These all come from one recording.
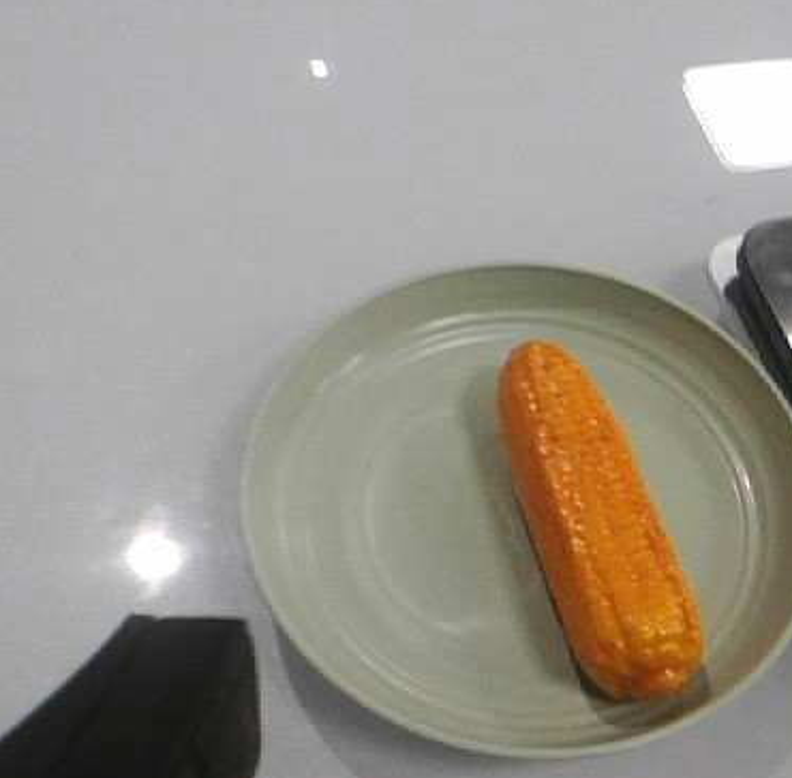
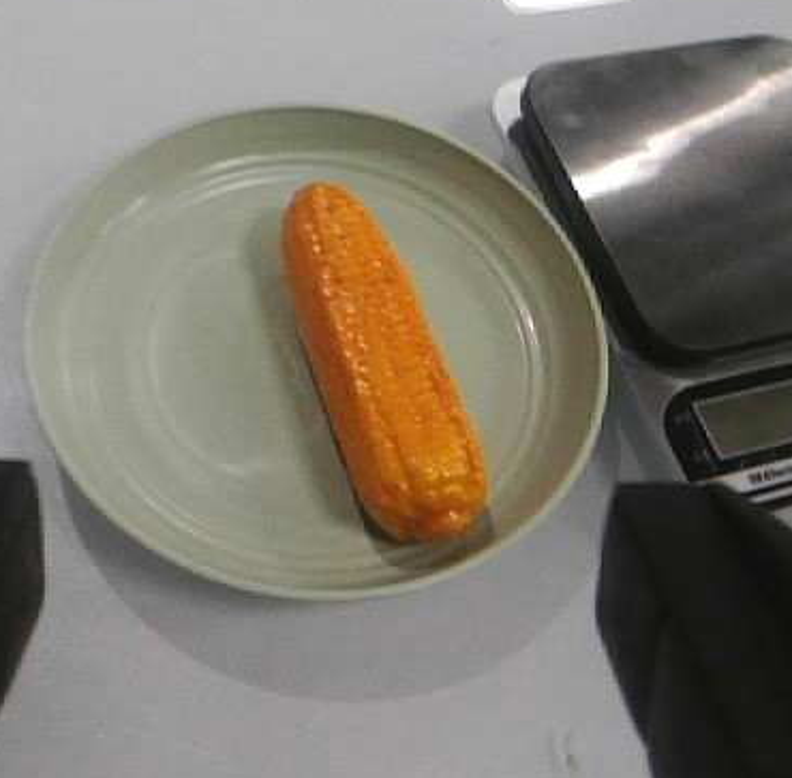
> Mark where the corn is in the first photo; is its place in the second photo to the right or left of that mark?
Left
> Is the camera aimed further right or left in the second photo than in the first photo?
Right
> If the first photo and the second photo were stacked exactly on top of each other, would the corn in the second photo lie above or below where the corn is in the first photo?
Above
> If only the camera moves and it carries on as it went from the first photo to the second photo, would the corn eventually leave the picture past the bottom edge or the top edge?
The top edge
